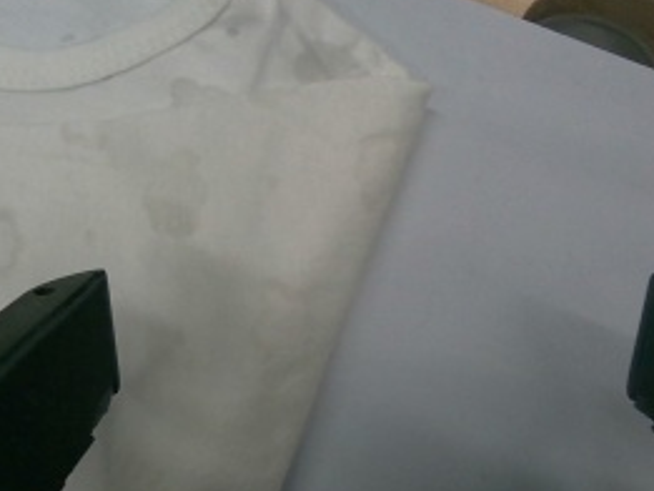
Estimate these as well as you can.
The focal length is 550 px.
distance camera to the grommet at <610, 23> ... 0.157 m
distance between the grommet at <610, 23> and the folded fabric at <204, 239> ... 0.130 m
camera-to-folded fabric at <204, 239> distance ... 0.116 m
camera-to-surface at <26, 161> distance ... 0.121 m
